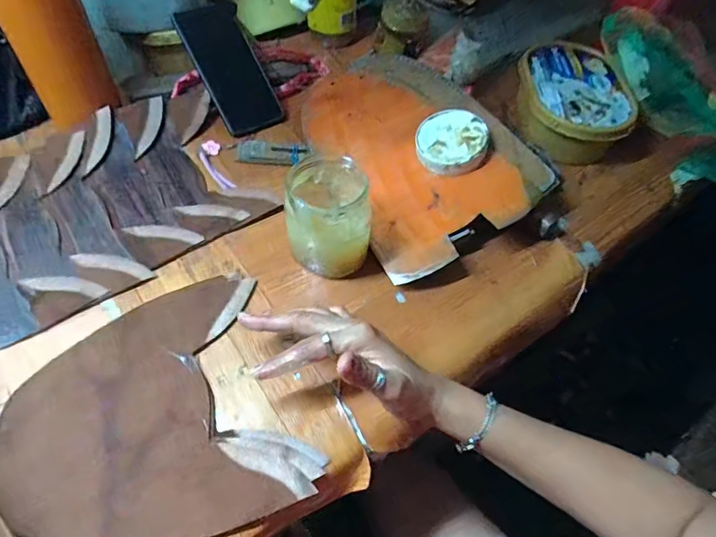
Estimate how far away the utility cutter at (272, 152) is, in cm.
56.1
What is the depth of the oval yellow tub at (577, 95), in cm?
61.7
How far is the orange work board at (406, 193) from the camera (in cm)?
54.4
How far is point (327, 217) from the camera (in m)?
0.418
